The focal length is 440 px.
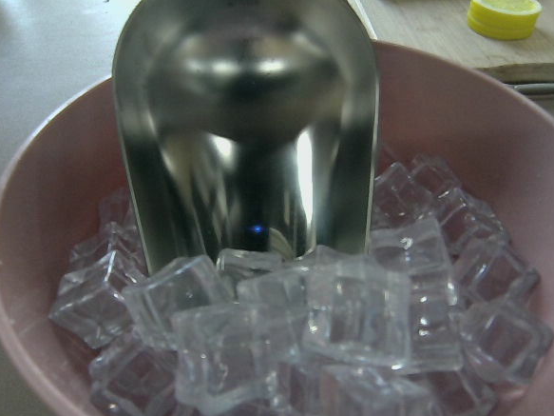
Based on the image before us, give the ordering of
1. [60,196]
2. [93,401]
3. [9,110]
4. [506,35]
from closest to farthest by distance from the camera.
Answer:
[93,401]
[60,196]
[9,110]
[506,35]

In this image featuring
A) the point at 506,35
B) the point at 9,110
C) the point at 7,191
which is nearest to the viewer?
the point at 7,191

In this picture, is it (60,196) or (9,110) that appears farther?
(9,110)

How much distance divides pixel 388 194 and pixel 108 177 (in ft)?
0.416

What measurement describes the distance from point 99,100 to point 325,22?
0.330ft

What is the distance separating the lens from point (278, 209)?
0.524ft

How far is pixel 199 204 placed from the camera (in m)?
0.154

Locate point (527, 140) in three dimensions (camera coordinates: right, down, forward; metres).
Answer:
(0.100, -0.027, 0.178)

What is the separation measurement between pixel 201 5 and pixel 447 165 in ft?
0.431

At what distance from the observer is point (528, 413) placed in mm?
109

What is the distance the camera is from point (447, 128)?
0.691ft

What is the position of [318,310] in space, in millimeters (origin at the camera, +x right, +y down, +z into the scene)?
(11, 26, 114)

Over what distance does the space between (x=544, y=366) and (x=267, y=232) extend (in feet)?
0.311

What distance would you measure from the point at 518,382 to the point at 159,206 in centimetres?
12.0

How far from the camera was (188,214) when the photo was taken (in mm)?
148

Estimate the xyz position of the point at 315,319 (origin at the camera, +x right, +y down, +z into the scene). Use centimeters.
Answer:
(1.0, 2.8, 11.2)

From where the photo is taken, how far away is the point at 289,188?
0.591 feet

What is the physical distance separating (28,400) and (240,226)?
13.3 cm

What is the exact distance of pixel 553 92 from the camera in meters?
0.360

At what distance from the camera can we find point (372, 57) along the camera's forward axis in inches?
7.22

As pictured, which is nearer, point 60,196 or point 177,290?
point 177,290

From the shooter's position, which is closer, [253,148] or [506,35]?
[253,148]

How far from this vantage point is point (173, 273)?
124 millimetres
